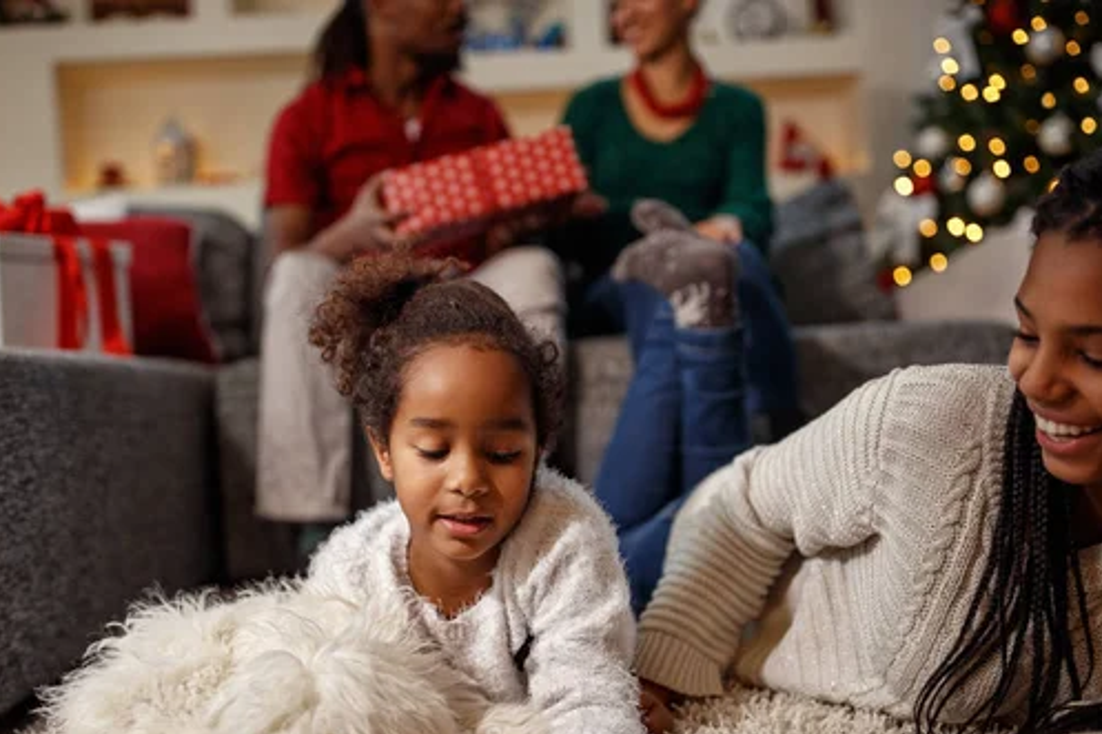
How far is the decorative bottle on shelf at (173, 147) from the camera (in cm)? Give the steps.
Edges: (172, 117), (172, 184)
Actual span ~ 23.9 cm
Apparent span = 184 - 117 = 67 px
Focal length ~ 1070 px
Distance from the camera = focal length * actual span / apparent span = 1070 * 23.9 / 67 = 381.7 cm
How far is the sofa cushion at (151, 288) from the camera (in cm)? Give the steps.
Edges: (133, 216), (160, 357)
Actual span ~ 31.6 cm
Apparent span = sqrt((160 - 133)**2 + (357 - 216)**2) = 144 px
Distance from the camera = focal length * actual span / apparent span = 1070 * 31.6 / 144 = 234.8 cm
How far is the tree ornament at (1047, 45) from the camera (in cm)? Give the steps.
Edges: (1025, 47), (1064, 47)
Actual span ~ 10.7 cm
Apparent span = 1064 - 1025 = 39 px
Distance from the camera = focal length * actual span / apparent span = 1070 * 10.7 / 39 = 293.6 cm
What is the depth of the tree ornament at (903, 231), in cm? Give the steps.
Edges: (909, 196), (893, 264)
Actual span ~ 20.9 cm
Apparent span = sqrt((909 - 893)**2 + (264 - 196)**2) = 70 px
Distance from the camera = focal length * actual span / apparent span = 1070 * 20.9 / 70 = 319.5 cm
